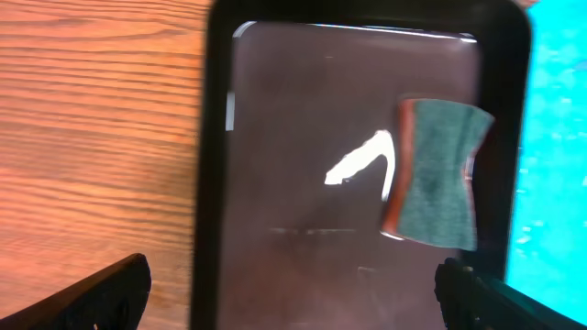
> How much distance separates the camera from the sponge at column 436, row 174? Reply in plain English.
Roughly 183 mm.
> How far is pixel column 458, row 15 from where the picture was taken? Reply in plain English.
Somewhere near 186 mm.
> Distance, pixel column 251, row 199 to pixel column 494, row 247? Reply in plain English.
About 159 mm, straight-line.
> From the camera, how far is pixel column 494, row 247? Reply in plain English.
It's roughly 180 mm from the lens.
> Please tell me the depth of pixel column 461, row 160 as seen from the camera. Reply in plain English.
Approximately 181 mm.
> What distance is pixel column 485, row 109 from the camera at? Reply in plain English.
About 193 mm from the camera.
> Find the depth of pixel column 251, row 199. Reply in plain English.
214 mm from the camera.
> I'd like the distance from the camera to pixel column 266, row 312. Reply in plain English.
Estimated at 217 mm.
